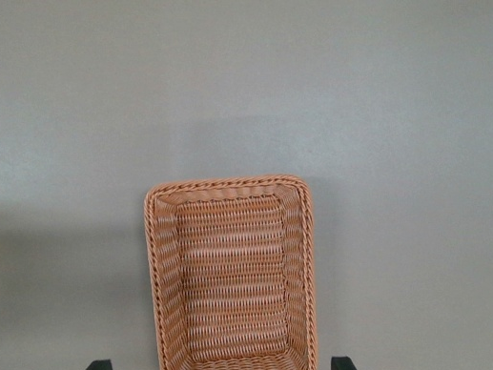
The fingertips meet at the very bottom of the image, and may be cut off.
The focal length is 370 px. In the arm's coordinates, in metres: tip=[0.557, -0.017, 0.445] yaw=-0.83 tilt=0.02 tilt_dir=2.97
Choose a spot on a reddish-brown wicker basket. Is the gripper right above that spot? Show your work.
Reddish-brown wicker basket: at (231, 240)
Spot straight below the gripper: (242, 232)
Error right in the picture ≈ -0.019 m
Error up in the picture ≈ -0.014 m
Picture right, in the arm's axes = (cos(yaw), sin(yaw)) = (cos(-0.83), sin(-0.83)) = (0.675, -0.738)
Picture up, in the arm's axes = (-sin(yaw), cos(yaw)) = (0.738, 0.675)
Move = error right · picture right + error up · picture up = -0.019 · (0.675, -0.738) + (-0.014) · (0.738, 0.675) = (-0.023, 0.005) m
Goal = tip + move = (0.557, -0.017) + (-0.023, 0.005) = (0.534, -0.012) m
Distance to move = √((-0.023)² + 0.005²) = 0.024 m
Lined up (within 0.02 m)? 0.024 ≥ 0.02, so no
